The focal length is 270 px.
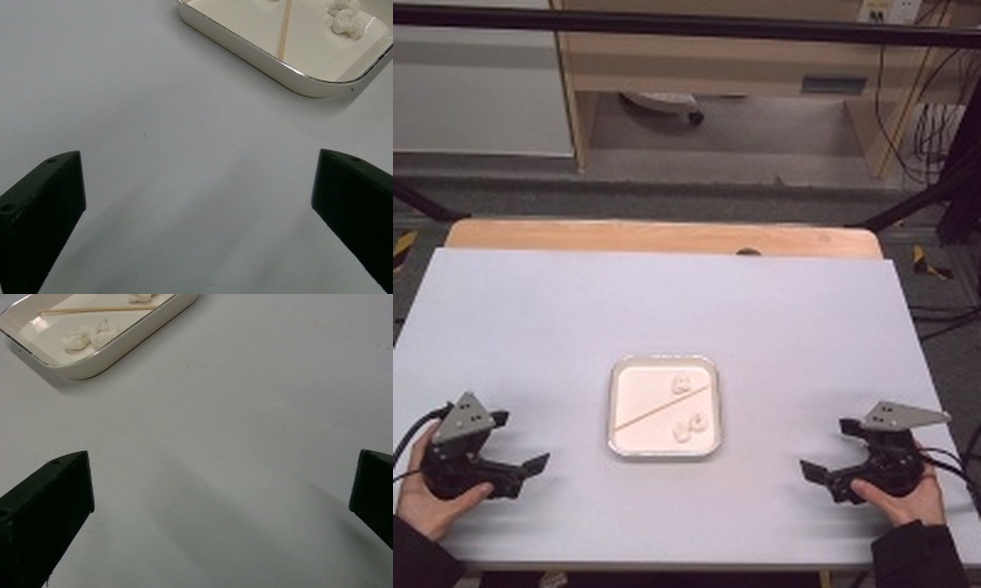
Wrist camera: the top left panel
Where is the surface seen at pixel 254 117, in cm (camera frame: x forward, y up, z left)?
(16.4, 1.8, -3.4)

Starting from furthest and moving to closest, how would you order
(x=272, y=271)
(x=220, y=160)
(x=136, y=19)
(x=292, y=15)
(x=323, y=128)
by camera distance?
(x=292, y=15) > (x=136, y=19) > (x=323, y=128) > (x=220, y=160) > (x=272, y=271)

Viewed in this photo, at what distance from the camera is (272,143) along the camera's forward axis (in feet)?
0.508

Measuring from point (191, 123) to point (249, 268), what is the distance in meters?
0.080

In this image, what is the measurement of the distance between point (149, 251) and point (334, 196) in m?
0.073

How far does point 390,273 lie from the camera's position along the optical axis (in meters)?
0.069

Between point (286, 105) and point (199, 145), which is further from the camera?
point (286, 105)

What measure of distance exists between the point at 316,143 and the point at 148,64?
4.52 inches

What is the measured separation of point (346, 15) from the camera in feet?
0.735

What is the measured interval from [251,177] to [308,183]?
30 millimetres

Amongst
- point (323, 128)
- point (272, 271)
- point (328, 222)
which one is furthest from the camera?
point (323, 128)

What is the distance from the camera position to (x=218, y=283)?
0.110 meters

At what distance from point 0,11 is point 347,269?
0.892 feet

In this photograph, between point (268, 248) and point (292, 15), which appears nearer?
point (268, 248)

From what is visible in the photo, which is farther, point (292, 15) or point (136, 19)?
point (292, 15)

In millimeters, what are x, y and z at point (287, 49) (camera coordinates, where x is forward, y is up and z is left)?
(206, 72, -67)

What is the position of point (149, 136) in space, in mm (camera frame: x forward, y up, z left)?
(145, 6, 26)

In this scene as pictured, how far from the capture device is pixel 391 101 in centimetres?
19.0

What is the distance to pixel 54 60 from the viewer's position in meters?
0.168

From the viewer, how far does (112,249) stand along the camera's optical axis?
4.32 inches

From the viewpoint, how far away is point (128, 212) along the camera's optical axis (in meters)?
0.120

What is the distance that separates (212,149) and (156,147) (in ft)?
0.098

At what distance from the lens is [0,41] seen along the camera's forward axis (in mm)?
171
